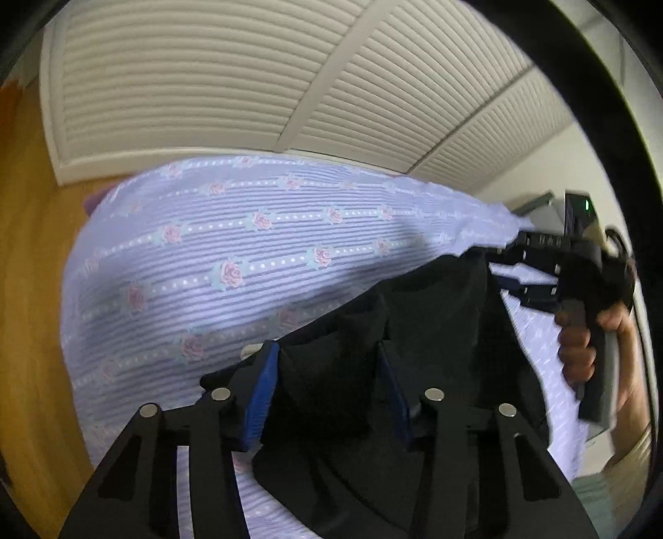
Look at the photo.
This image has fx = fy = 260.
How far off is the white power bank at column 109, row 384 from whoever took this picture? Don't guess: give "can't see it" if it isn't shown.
can't see it
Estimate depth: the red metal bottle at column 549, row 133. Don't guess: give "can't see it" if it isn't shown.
can't see it
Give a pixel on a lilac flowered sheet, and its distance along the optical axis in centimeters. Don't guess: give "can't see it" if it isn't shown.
column 249, row 249, 27.4 cm
